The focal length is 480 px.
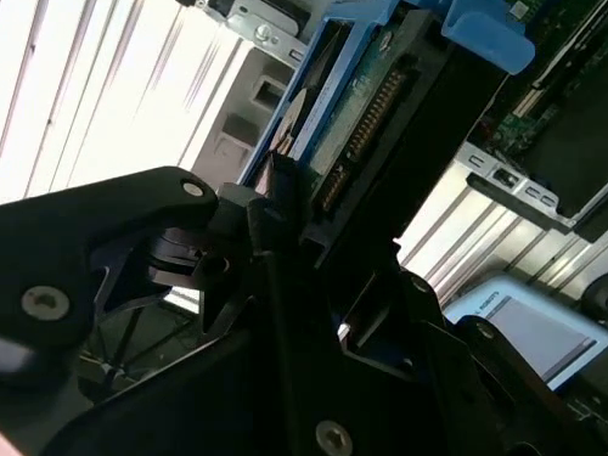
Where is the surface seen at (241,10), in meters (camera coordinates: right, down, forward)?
(-0.039, -0.135, 0.299)

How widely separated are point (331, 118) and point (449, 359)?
83mm

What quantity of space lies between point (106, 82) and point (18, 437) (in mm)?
495

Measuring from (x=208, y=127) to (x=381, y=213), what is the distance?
1.416 feet

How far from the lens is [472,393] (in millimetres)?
87

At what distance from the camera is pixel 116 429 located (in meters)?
0.059

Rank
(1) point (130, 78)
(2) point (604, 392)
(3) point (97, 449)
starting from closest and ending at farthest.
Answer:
(3) point (97, 449)
(1) point (130, 78)
(2) point (604, 392)

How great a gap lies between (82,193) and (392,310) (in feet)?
0.244

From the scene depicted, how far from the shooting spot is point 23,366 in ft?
0.205

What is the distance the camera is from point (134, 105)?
1.650ft

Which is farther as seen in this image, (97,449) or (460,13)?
(460,13)

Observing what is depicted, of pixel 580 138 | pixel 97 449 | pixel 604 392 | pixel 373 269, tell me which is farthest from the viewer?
pixel 604 392

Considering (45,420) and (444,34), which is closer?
(45,420)

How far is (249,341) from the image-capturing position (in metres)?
0.084

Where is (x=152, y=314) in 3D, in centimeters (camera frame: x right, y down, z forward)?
(-53.3, 30.4, 167.9)

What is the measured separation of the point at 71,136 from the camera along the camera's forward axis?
522 millimetres

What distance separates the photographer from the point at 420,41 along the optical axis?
0.105 m

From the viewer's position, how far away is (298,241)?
11.6cm

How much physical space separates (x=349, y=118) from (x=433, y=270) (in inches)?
20.42

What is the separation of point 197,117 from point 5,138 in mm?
218

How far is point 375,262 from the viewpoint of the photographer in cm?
12.1

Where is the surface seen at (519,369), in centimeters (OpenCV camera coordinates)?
(4.9, 3.2, 11.1)

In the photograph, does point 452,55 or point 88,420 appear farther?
point 452,55
